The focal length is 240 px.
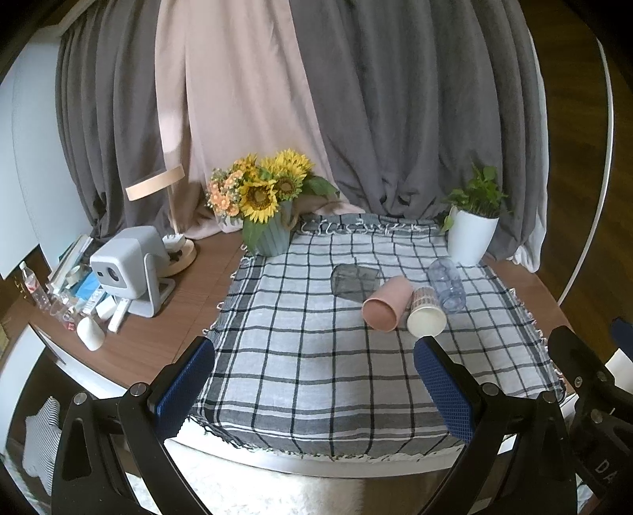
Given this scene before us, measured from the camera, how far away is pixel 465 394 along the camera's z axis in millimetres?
61

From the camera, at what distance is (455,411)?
0.062 meters

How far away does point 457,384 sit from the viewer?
67 millimetres

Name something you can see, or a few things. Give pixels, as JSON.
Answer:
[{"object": "paper cup", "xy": [426, 313]}, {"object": "smoky grey glass", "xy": [353, 279]}, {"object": "white plant pot", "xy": [470, 238]}, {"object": "clear bluish cup", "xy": [446, 285]}, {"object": "checked cloth", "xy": [316, 356]}, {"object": "pink cup", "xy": [385, 302]}]

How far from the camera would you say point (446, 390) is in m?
0.071

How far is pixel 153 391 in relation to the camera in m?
0.060

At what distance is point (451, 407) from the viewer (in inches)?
2.58

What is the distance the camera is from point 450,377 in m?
0.071
